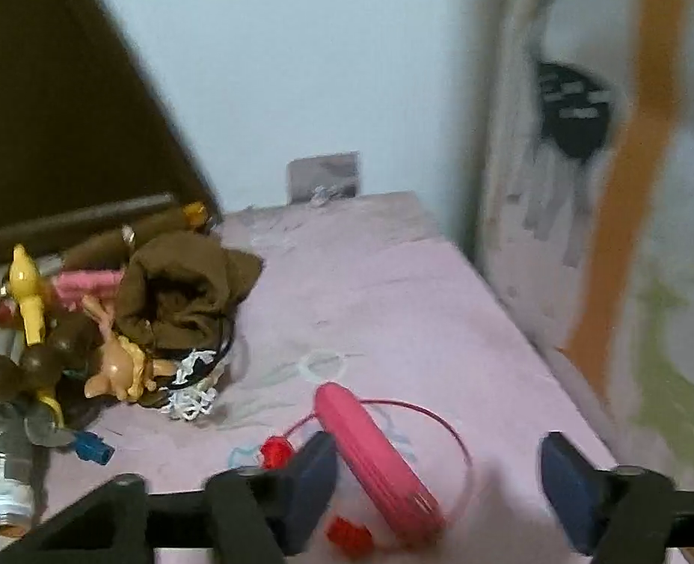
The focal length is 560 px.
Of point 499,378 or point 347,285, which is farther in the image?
point 347,285

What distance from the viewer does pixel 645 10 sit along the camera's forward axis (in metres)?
0.152

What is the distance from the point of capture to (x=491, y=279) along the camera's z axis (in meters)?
0.336

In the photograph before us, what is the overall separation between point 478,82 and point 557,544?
33.5cm

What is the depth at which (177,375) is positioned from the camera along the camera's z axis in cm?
23.9

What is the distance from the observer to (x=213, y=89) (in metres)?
0.359

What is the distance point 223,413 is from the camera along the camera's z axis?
0.822ft

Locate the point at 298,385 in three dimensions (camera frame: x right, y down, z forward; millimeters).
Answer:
(-24, 49, 264)

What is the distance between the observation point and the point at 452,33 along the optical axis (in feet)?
1.232

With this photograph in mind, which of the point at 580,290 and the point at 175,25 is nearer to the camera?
the point at 580,290

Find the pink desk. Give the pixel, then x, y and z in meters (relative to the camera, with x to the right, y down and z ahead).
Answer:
(406, 289), at (0.035, 0.005, 0.327)

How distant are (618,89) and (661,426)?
12.8 cm

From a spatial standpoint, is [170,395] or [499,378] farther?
[499,378]

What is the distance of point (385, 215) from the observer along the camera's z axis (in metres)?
0.406

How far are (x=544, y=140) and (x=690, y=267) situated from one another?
0.332 feet

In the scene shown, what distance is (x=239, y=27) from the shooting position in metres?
0.340

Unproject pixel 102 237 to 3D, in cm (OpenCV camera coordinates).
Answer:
(-14.3, -2.7, 30.4)

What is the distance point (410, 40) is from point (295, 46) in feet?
0.270
